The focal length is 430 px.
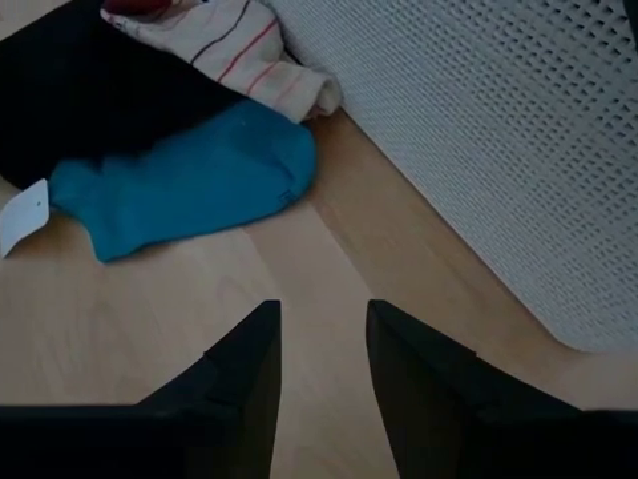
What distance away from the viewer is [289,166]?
0.267 m

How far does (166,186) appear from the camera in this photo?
0.269m

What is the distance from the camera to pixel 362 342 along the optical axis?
23.7 centimetres

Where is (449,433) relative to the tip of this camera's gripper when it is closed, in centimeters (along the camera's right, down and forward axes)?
(1.9, 0.9, -4.5)

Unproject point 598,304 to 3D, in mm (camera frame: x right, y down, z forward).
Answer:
(114, 26, 186)

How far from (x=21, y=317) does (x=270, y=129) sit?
0.190 m

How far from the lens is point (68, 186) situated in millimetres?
265

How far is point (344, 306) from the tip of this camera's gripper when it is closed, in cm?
13.7

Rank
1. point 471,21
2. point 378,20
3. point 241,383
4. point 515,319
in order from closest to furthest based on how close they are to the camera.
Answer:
1. point 241,383
2. point 471,21
3. point 378,20
4. point 515,319

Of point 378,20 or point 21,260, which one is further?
point 21,260

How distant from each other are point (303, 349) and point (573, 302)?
5.10 inches

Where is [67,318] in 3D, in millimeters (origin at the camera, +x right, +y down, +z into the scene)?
(-150, 47, 242)

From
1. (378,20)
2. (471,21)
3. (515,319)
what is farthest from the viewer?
(515,319)

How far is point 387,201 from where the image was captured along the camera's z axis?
271mm

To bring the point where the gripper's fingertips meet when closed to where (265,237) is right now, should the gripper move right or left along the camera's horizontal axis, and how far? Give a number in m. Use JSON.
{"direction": "left", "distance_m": 0.034}

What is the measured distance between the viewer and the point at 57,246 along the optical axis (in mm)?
261

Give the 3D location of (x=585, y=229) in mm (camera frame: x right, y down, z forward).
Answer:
(98, -4, 167)

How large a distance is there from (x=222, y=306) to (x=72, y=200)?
0.402 feet

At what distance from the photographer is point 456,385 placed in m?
0.065

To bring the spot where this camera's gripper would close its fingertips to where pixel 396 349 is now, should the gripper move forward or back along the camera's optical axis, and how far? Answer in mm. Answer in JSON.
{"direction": "back", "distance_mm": 25}

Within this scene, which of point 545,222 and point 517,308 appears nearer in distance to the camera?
point 545,222

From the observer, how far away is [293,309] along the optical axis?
0.244m

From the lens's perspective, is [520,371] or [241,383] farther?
[520,371]

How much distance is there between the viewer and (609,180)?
14.5 cm

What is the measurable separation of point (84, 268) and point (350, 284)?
6.45 inches

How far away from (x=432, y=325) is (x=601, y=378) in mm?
85

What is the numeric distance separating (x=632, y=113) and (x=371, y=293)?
0.490 ft
